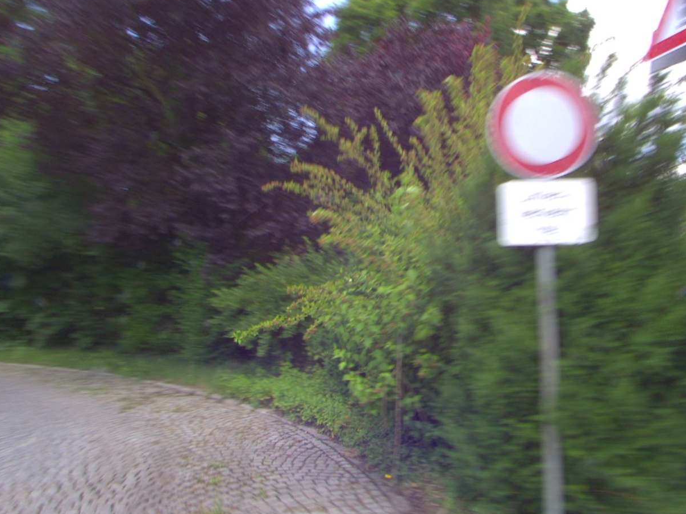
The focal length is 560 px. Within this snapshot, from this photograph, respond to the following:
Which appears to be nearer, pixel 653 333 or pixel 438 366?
pixel 653 333

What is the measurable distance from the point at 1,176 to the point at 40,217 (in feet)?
7.82

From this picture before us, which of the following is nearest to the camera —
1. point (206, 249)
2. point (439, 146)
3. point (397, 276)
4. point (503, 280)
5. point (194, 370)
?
point (503, 280)

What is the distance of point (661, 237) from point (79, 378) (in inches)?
413

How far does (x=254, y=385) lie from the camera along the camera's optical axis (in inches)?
346

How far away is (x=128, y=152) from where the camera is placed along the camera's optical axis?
13603 millimetres

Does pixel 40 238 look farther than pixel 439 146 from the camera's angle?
Yes

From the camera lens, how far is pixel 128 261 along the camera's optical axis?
534 inches

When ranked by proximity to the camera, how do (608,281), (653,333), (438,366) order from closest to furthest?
(653,333) < (608,281) < (438,366)

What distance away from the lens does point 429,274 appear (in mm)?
5041

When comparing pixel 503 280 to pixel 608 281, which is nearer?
pixel 608 281

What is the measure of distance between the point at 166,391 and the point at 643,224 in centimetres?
850

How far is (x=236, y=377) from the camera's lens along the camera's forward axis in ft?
29.4

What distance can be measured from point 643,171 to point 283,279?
21.9 ft

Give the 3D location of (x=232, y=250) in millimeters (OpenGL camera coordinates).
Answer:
(-2228, 107, -11504)

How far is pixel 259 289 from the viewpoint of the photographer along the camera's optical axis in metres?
10.0

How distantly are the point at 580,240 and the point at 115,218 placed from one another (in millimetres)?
10677

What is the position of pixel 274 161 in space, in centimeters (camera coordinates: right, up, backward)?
(-125, 169, -1050)

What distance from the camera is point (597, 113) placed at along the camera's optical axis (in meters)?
3.09

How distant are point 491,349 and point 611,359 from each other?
2.28 ft

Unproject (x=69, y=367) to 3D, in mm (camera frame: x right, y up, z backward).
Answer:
(-5989, -2339, -12551)

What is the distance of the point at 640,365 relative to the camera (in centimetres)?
298

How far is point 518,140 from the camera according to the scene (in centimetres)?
312
